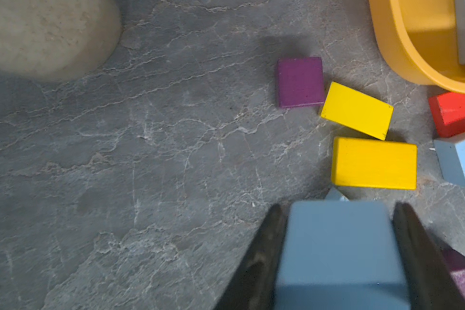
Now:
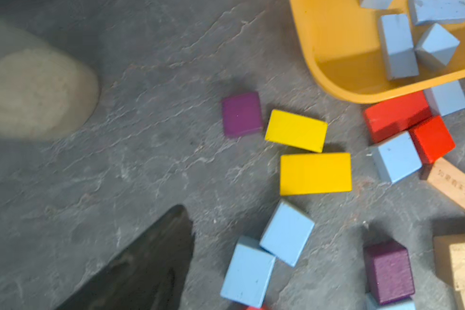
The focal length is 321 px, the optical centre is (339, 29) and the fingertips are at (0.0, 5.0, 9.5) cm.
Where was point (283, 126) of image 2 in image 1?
[344, 103]
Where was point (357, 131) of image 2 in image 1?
[421, 119]
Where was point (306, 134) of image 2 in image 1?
[369, 117]
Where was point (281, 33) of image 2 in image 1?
out of view
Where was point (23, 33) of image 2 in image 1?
out of view
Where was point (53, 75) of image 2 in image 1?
out of view
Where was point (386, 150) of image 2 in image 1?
[463, 149]
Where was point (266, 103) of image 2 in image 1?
[324, 72]
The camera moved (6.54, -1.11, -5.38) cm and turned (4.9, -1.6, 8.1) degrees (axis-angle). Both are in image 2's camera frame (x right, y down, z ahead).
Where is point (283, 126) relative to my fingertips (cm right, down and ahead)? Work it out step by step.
In image 1: (344, 103)
Lens distortion: small
With the camera's turn undone = (344, 103) rotated by (-4.9, 1.6, -8.1) degrees = (366, 130)
Disparity in x = 366 − 283 = 83 px
Pixels from centre = 366 − 339 = 27 px
Depth = (focal length × move right − pixels from centre × move ahead) ÷ disparity = (321 × 6.54 − 27 × (-5.38)) ÷ 83 = (2099.34 − (-145.26)) ÷ 83 = 2244.6 ÷ 83 = 27.0 cm
Right of the camera ≈ -4.7 cm
Down from the camera ≈ 7.7 cm
Offset = (right, down, depth) − fingertips = (-4.7, 7.7, 27.0) − (0.0, 5.0, 9.5) = (-4.7, 2.7, 17.5) cm
Between the fingers? no
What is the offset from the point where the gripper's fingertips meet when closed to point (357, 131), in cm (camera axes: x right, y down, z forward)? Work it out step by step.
In image 1: (421, 119)
Lens distortion: small
With the camera's turn undone = (421, 119) rotated by (-4.9, 1.6, -8.1) degrees = (447, 136)
Disparity in x = 447 − 357 = 90 px
Pixels from centre = 447 − 339 = 108 px
Depth = (focal length × move right − pixels from centre × move ahead) ÷ disparity = (321 × 6.54 − 108 × (-5.38)) ÷ 90 = (2099.34 − (-581.04)) ÷ 90 = 2680.38 ÷ 90 = 29.8 cm
Right of the camera ≈ 1.7 cm
Down from the camera ≈ 8.9 cm
Offset = (right, down, depth) − fingertips = (1.7, 8.9, 29.8) − (0.0, 5.0, 9.5) = (1.7, 3.9, 20.3) cm
Between the fingers? no
